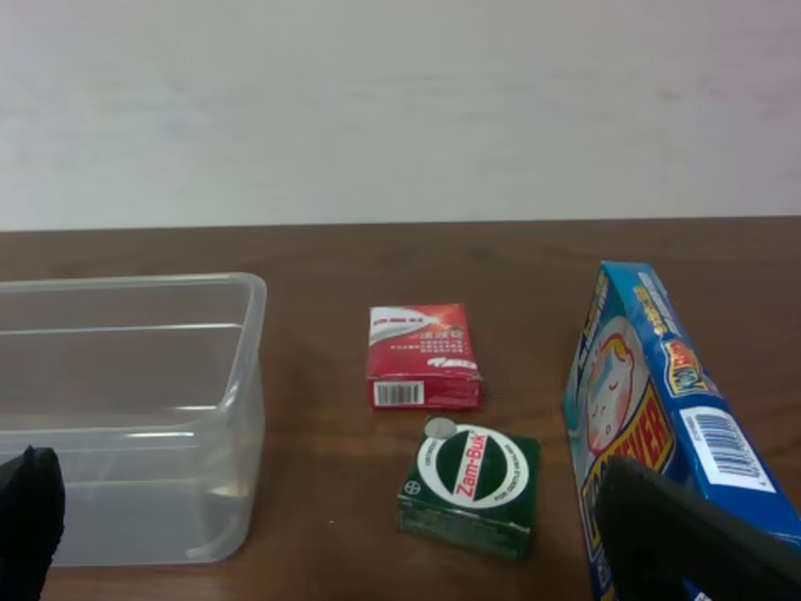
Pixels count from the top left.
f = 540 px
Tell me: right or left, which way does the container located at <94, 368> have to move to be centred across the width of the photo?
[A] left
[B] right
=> B
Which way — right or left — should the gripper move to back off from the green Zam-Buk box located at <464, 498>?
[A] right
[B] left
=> B
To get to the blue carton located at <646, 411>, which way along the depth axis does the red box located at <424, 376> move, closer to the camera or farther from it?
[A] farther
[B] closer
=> B
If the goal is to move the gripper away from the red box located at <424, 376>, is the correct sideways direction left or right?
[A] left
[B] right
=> A
